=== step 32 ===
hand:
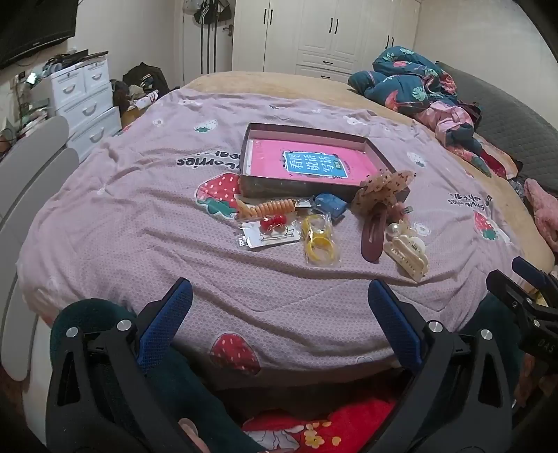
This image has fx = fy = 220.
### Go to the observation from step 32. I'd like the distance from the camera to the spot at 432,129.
932 millimeters

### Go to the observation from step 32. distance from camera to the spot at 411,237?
267 millimeters

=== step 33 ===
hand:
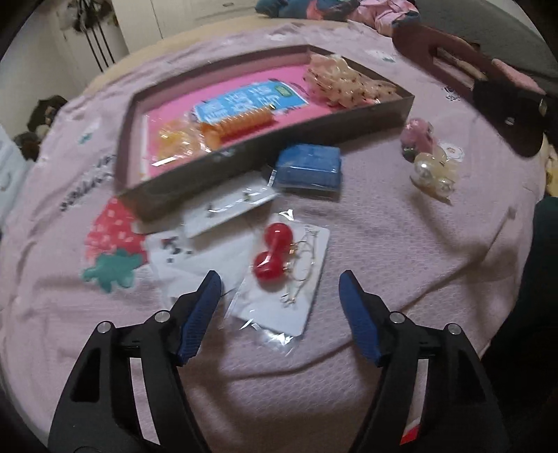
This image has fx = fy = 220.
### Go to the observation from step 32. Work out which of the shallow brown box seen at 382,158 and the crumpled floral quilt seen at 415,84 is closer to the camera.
The shallow brown box

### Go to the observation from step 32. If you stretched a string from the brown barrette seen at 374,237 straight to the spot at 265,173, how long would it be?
215 millimeters

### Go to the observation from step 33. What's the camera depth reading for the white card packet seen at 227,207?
138 millimeters

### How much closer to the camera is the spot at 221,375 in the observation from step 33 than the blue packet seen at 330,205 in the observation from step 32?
210 millimeters

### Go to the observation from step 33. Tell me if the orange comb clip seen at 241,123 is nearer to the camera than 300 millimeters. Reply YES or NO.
YES

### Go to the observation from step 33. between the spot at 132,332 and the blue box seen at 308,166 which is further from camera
The blue box seen at 308,166

